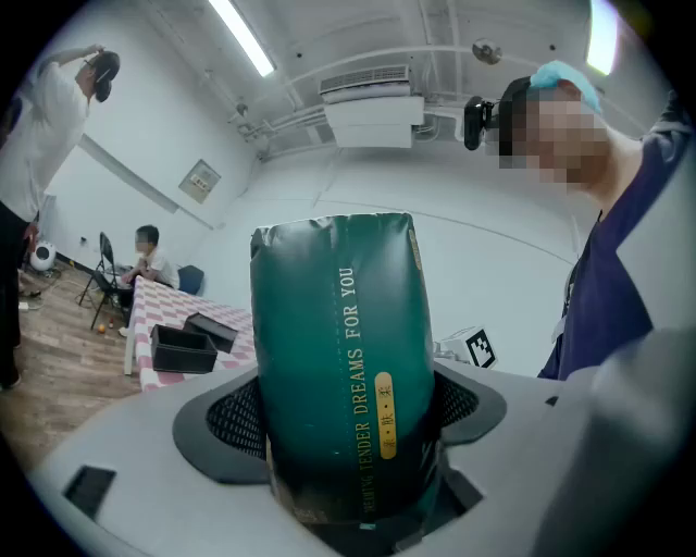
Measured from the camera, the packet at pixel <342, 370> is 0.072 metres away.
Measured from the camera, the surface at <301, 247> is 0.082 metres away.
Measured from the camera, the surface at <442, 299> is 0.848 metres away.
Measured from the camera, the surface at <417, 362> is 0.072 metres away.
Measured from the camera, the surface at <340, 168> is 1.360 metres away.
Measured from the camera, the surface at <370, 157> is 1.288 metres away.
